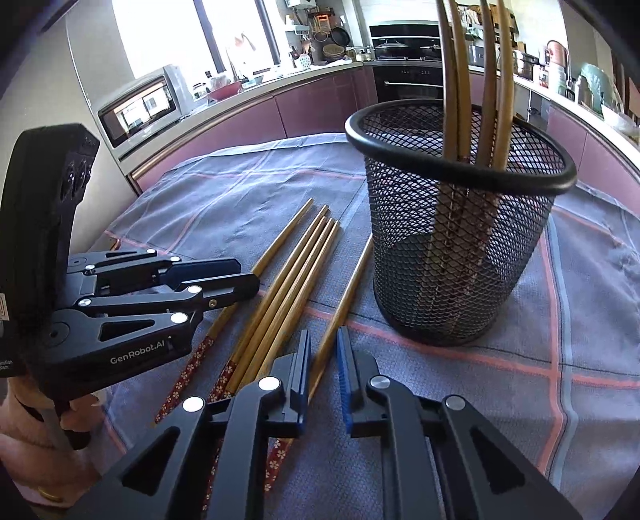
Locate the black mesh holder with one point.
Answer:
[460, 224]

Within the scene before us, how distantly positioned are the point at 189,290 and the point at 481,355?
156mm

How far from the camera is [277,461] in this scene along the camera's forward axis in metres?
0.09

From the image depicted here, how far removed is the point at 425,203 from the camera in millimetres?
65

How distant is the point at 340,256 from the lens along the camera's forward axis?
0.17m

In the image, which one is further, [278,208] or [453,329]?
[278,208]

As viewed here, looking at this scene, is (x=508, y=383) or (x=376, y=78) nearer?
(x=508, y=383)

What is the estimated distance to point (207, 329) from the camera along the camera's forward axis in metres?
0.15

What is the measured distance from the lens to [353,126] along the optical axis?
0.237 feet

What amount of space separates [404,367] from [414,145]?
11.0cm

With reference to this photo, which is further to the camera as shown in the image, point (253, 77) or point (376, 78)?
point (376, 78)

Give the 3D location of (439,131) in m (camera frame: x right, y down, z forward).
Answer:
(0.058, -0.072, 0.096)

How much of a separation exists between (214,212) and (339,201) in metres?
0.14

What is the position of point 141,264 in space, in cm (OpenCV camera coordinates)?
(-11.6, -0.8, 12.8)

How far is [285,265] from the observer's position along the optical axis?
0.17 m

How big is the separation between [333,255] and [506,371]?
5.24 inches

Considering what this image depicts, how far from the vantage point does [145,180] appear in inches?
20.45

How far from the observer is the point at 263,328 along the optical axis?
14.0 centimetres
